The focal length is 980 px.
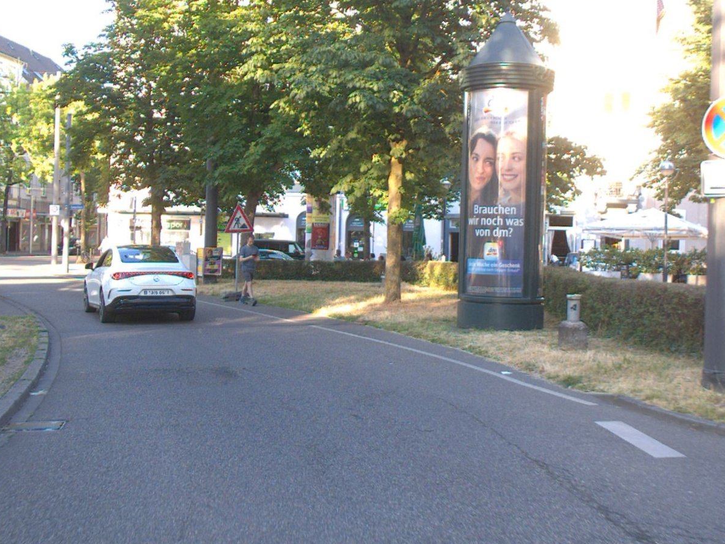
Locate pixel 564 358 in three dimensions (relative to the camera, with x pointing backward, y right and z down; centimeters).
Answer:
(-1227, 252, 103)

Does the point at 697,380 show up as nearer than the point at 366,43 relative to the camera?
Yes

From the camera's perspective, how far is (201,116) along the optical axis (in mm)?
31067

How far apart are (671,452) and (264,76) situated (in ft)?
49.3

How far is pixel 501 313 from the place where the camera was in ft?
55.3

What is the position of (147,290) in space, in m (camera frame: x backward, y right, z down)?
(-18.18, -3.97, 0.33)

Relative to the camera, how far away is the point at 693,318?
41.7 feet

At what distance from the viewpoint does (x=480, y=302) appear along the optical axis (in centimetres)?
1706

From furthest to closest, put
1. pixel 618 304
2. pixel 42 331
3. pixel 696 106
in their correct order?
pixel 696 106 → pixel 42 331 → pixel 618 304

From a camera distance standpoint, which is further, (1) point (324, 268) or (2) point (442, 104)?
(1) point (324, 268)

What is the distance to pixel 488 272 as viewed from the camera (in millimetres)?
16966

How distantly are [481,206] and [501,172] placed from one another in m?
0.67

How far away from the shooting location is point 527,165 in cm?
1686

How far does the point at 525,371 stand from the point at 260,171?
17.9 meters

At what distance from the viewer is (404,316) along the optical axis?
1920cm

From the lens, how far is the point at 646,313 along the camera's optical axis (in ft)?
46.5

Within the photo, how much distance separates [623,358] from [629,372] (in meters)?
0.89

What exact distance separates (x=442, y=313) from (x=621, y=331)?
5.72 m

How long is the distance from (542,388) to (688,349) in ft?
10.9

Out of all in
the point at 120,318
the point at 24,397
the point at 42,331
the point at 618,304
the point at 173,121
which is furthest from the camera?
the point at 173,121

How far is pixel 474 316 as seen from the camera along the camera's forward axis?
17065 millimetres

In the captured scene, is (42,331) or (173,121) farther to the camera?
(173,121)

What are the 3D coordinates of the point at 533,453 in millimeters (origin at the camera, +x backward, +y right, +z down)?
(-7386, 1280, 1293)
